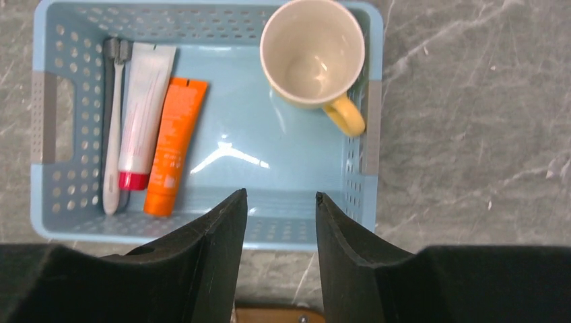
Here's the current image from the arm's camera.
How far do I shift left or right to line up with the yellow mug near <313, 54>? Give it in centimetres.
Right by 2.9 cm
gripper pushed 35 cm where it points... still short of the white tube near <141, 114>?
No
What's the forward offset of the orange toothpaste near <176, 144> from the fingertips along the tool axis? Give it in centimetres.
Roughly 12.6 cm
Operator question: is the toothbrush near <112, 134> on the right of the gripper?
No
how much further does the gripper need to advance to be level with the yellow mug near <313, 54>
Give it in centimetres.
Roughly 20.3 cm
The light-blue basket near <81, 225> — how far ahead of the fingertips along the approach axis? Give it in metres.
Roughly 0.047 m
